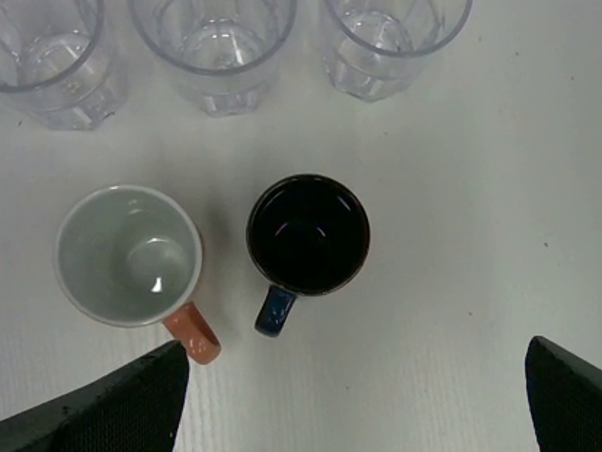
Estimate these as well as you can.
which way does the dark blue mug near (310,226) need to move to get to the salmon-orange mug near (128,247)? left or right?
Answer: left
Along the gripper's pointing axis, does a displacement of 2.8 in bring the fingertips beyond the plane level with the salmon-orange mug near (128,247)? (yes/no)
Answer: no
